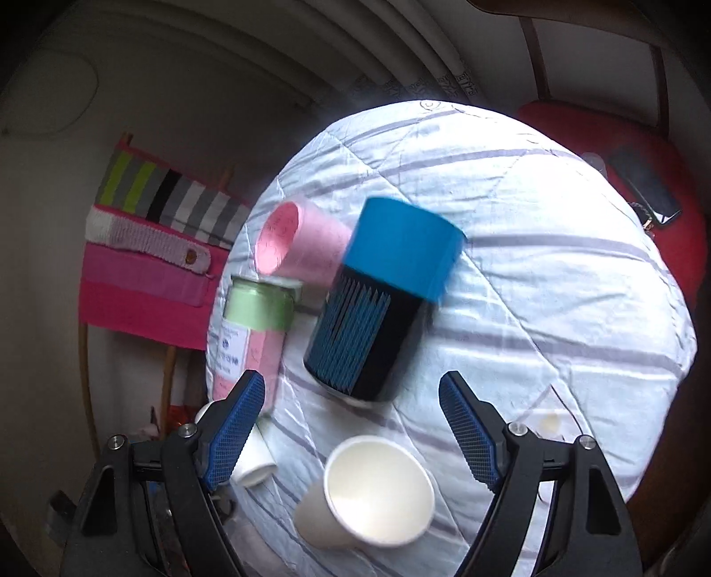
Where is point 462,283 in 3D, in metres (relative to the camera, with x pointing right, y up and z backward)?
(0.068, 0.013, -0.157)

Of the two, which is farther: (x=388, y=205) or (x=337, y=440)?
(x=337, y=440)

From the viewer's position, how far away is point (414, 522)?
0.113m

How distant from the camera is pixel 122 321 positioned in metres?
0.817

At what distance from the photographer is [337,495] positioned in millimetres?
114

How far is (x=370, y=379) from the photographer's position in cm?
13.8

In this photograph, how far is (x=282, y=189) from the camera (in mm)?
336

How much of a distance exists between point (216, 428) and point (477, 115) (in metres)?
0.256

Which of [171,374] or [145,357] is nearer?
[171,374]

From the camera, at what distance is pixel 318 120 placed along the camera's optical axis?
1080 mm

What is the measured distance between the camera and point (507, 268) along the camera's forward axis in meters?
0.139

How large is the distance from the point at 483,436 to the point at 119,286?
3.815 feet

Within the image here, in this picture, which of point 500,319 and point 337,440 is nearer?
point 500,319

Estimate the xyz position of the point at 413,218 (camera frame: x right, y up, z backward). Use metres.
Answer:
(0.031, 0.042, -0.126)

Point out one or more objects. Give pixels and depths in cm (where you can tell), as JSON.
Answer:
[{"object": "red seat", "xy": [622, 147]}, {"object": "blue-and-black canister", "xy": [382, 297], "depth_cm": 13.1}]

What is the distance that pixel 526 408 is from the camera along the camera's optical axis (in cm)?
11.6

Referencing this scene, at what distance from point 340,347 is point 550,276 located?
122mm

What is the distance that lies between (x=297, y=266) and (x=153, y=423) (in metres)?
1.762
